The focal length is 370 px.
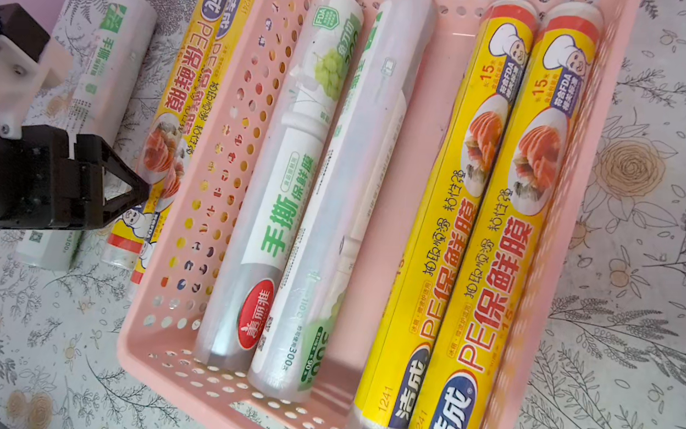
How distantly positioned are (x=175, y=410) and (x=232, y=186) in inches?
7.72

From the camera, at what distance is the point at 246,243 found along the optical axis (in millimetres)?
297

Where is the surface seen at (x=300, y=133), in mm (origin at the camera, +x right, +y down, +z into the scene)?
(-33, -60, 311)

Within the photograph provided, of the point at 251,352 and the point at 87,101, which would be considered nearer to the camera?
the point at 251,352

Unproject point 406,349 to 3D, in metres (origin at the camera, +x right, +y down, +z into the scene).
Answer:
(0.041, 0.082, 0.231)

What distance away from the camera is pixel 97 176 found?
295 millimetres

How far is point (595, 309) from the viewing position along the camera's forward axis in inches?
9.15

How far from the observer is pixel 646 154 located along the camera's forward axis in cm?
25.0

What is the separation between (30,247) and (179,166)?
18.8 cm

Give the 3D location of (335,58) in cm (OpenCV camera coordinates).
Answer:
(-0.5, -12.0, 32.6)

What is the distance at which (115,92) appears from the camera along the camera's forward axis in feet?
1.46

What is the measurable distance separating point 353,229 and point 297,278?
2.12 inches

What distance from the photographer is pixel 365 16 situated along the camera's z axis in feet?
1.17

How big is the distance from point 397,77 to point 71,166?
0.811ft

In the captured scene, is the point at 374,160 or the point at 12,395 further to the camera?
the point at 12,395

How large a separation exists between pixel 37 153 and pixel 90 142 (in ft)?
0.12

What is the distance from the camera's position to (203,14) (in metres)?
0.41

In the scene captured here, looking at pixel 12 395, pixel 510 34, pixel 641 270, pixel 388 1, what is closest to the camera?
pixel 641 270

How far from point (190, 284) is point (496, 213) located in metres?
0.24

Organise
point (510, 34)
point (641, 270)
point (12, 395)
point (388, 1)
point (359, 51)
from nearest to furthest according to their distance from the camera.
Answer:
point (641, 270), point (510, 34), point (388, 1), point (359, 51), point (12, 395)

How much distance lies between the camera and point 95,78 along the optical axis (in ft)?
1.42

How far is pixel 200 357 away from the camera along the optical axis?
0.28 meters

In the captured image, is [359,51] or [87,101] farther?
[87,101]
